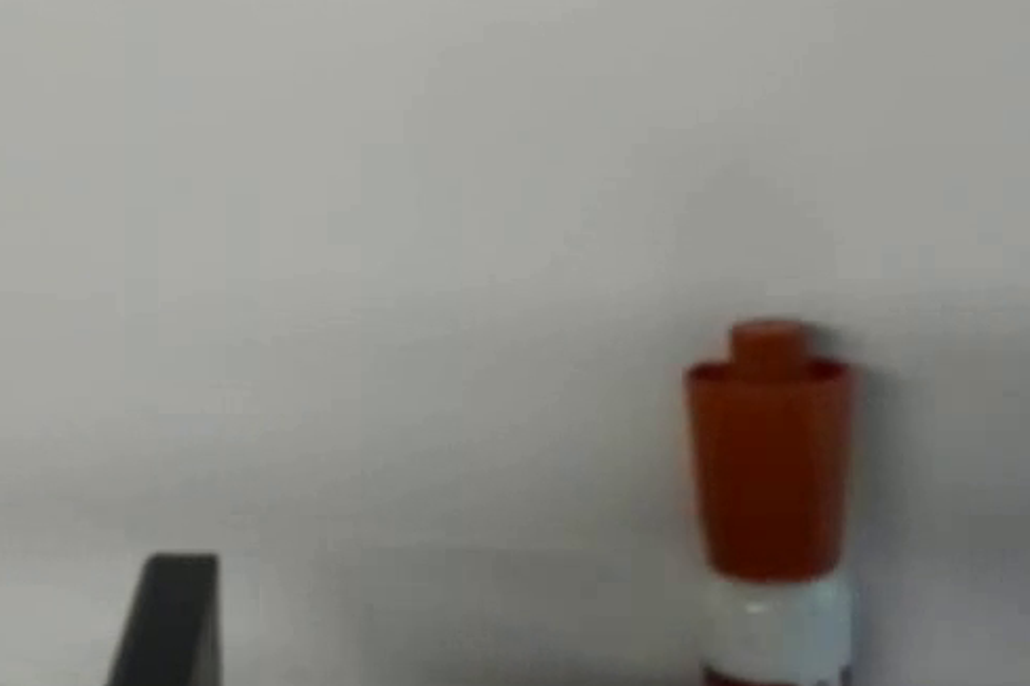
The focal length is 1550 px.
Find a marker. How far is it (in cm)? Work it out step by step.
Position in the image: (777, 623)
Edges: (701, 637), (853, 637)
Apparent size = 853 − 701 = 152 px
Real size ≈ 1.8 cm
Depth = focal length × real size / apparent size = 1550 × 1.8 / 152 = 18.4 cm
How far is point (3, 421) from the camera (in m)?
0.202
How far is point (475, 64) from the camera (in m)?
0.180
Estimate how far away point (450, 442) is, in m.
0.193
